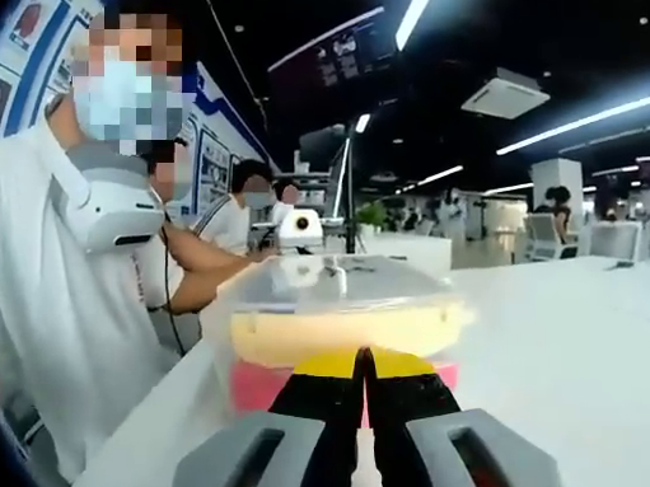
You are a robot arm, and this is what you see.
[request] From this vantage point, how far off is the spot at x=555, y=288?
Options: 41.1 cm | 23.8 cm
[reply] 41.1 cm
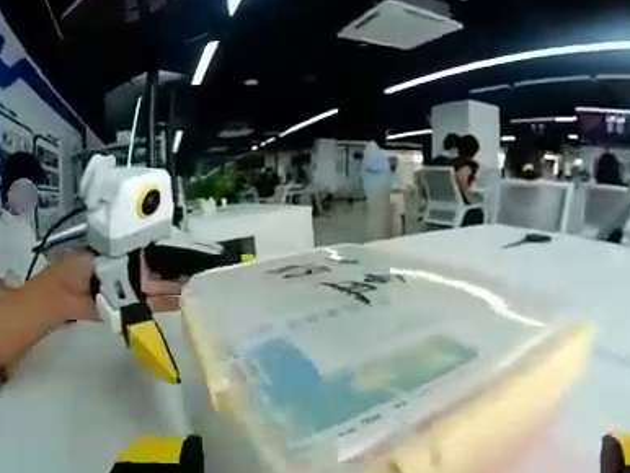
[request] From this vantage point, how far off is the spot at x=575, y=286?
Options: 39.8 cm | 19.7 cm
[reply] 39.8 cm
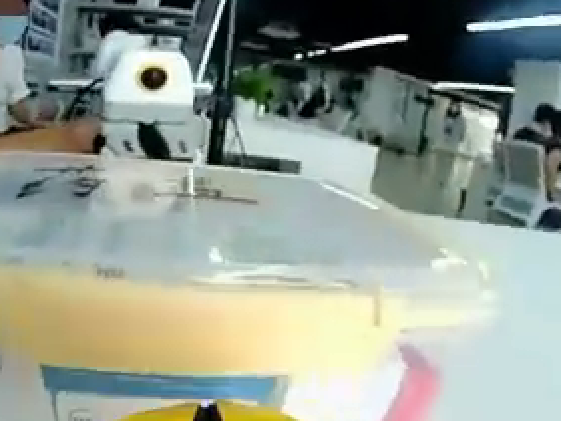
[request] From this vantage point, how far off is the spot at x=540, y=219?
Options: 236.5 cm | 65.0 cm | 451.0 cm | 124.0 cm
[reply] 236.5 cm
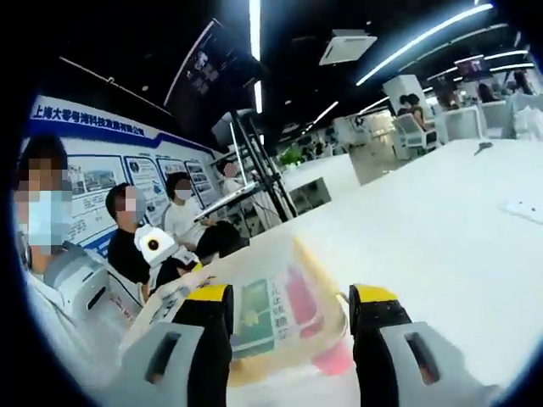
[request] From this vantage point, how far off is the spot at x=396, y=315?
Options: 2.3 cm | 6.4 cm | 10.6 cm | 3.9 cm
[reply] 6.4 cm
